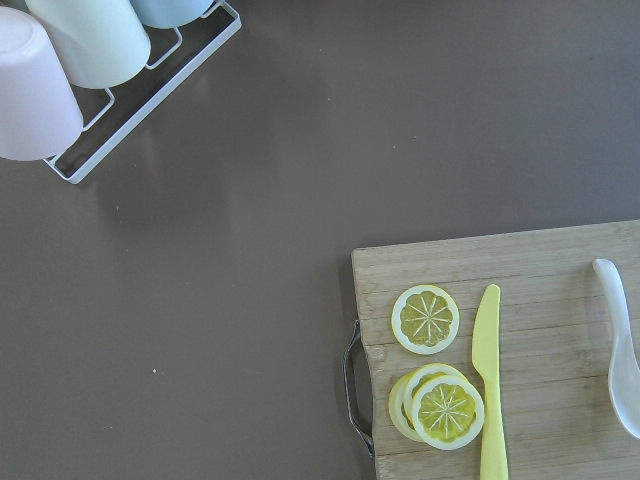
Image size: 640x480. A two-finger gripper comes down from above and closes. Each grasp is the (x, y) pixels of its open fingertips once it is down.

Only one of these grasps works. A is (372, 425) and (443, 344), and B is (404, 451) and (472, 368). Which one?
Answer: B

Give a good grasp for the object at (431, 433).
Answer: [[425, 349], [445, 461]]

